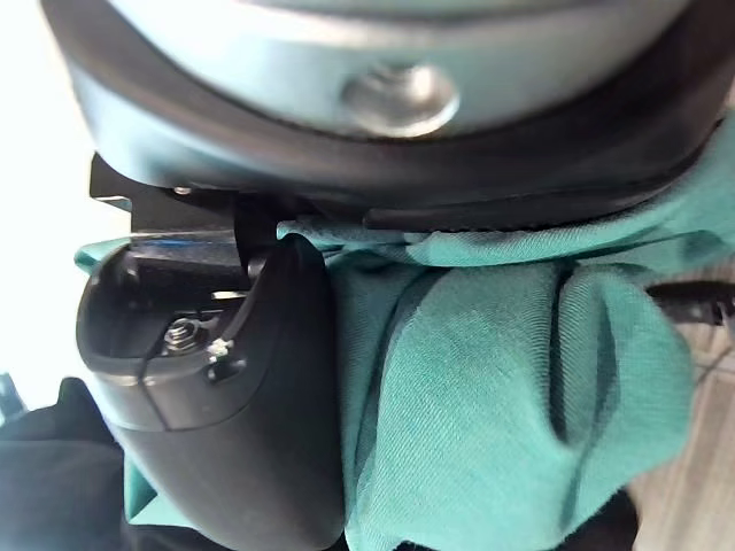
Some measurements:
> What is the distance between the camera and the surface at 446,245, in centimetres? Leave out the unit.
7.1
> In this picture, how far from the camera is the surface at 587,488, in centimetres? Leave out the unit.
6.8
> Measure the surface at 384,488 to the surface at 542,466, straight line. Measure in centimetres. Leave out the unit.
3.1
